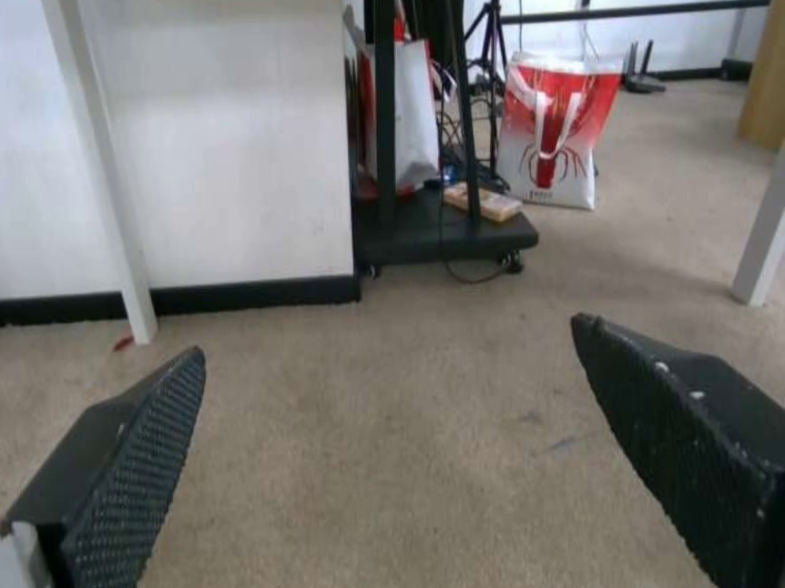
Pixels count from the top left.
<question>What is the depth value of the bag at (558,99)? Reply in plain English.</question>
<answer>1.22 m.</answer>
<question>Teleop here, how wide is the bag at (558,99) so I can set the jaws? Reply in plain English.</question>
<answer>The bag at (558,99): about 0.26 m.</answer>
